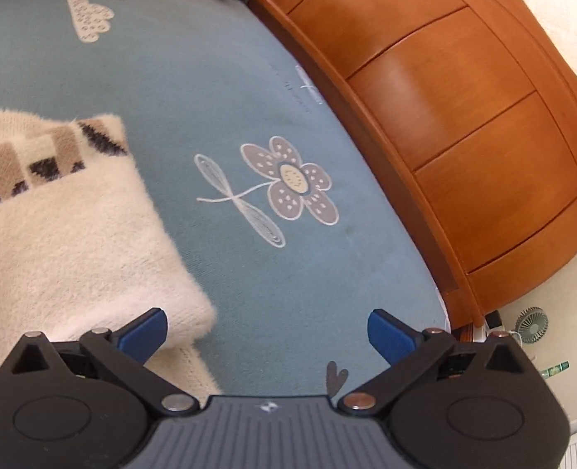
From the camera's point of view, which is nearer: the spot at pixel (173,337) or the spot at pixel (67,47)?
spot at pixel (173,337)

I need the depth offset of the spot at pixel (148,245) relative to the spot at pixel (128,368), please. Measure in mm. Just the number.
112

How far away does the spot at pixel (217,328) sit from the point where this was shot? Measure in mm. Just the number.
227

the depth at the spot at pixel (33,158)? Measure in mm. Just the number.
145

